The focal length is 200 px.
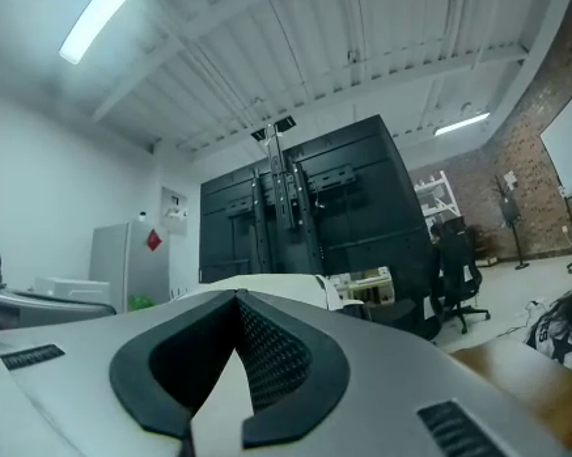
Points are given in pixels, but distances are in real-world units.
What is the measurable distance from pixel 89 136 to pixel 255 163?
7.096ft

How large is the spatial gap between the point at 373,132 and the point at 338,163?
0.849 ft

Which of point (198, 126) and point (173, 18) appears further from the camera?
point (198, 126)

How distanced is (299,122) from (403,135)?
8.638 feet

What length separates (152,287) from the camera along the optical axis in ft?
5.097

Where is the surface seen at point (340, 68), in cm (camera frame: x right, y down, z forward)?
(79.5, -192.3, 201.0)

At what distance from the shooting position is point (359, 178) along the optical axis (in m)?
0.935

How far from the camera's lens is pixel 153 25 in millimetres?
918

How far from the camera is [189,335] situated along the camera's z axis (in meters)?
0.076

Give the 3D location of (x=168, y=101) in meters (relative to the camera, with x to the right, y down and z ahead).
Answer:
(-1.419, -1.562, 1.830)

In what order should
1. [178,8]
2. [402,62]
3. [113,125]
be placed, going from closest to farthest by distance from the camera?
[178,8] → [113,125] → [402,62]

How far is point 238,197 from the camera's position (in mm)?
1097

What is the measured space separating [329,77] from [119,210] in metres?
3.095

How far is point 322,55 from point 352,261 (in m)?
2.274

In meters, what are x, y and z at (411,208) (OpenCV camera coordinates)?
(0.547, -0.066, 0.828)

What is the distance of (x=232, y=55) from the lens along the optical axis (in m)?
1.526

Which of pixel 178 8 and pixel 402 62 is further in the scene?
pixel 402 62

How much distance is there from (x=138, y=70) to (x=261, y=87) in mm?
1452

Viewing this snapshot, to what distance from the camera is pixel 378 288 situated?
2625 mm

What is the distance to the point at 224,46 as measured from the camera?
139.7cm

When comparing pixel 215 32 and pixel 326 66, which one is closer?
pixel 215 32

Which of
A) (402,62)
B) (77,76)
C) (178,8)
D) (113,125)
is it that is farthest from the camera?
(402,62)

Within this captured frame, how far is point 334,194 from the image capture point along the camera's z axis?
3.123ft
